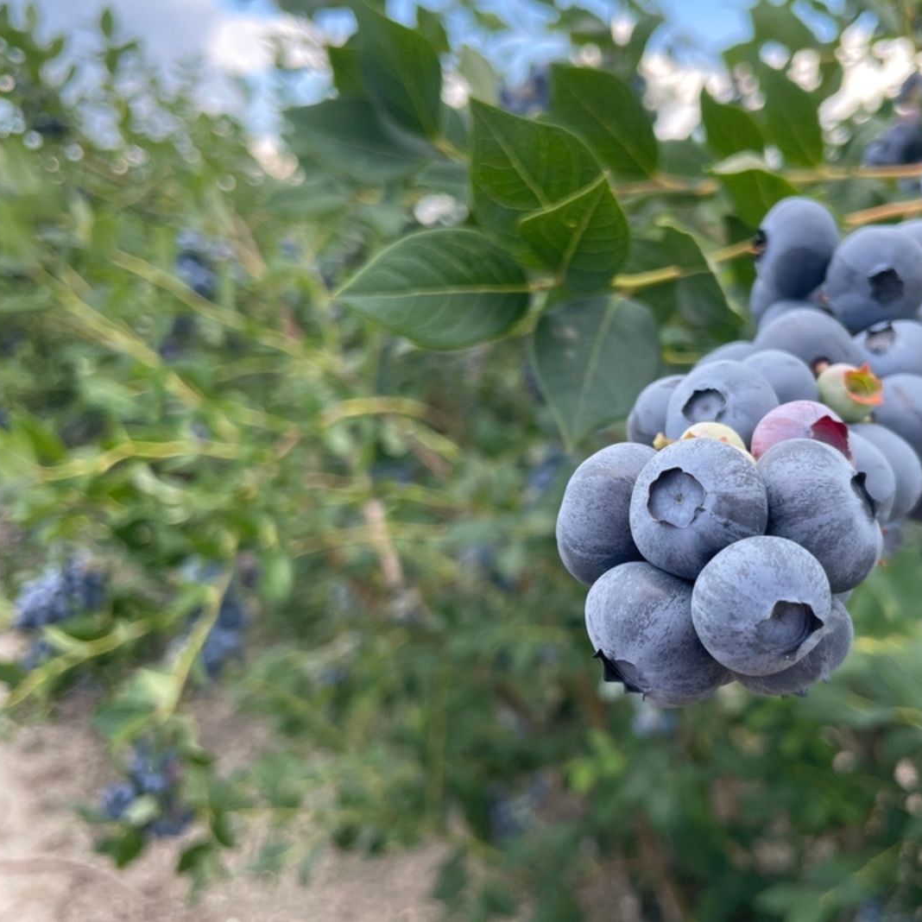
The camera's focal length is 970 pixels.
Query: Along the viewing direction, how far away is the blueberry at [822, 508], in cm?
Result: Depth: 11.0 cm.
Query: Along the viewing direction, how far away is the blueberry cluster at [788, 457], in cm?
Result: Depth: 11.3 cm.
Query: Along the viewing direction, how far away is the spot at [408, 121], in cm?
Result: Depth: 22.5 cm.
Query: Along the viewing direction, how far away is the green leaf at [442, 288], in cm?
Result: Depth: 16.9 cm.
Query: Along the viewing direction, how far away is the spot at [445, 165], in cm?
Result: Depth: 23.5 cm.
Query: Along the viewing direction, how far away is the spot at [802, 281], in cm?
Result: Depth: 16.7 cm.
